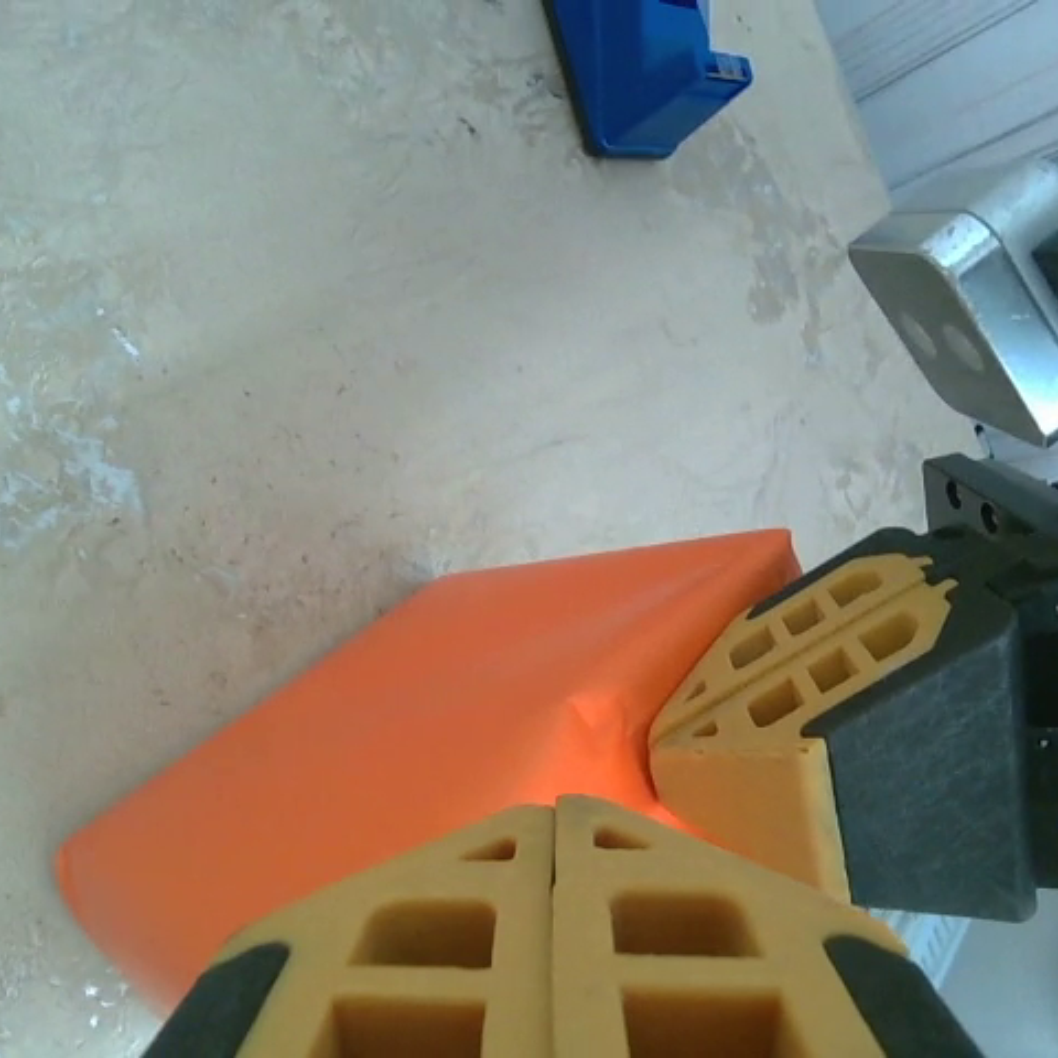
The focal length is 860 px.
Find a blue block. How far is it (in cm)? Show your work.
Pixel: (649, 82)
Opposite edges: (567, 79), (750, 79)
Apparent size = 750 − 567 = 183 px
Actual size ≈ 8.5 cm
Depth = focal length × actual size / apparent size = 860 × 8.5 / 183 = 39.9 cm
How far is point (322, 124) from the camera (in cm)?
32.0
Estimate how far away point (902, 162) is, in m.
0.683
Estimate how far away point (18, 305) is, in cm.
24.5
